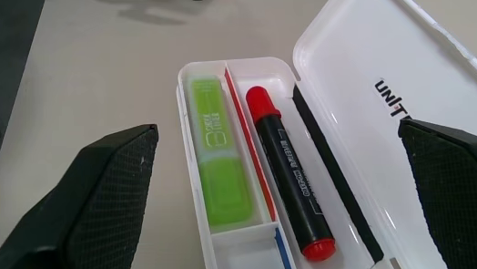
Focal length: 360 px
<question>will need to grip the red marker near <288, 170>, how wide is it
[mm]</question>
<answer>About 17 mm</answer>
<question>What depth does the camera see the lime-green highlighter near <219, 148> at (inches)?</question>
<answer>About 9 in</answer>
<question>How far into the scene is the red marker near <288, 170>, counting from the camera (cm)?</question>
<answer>About 22 cm</answer>
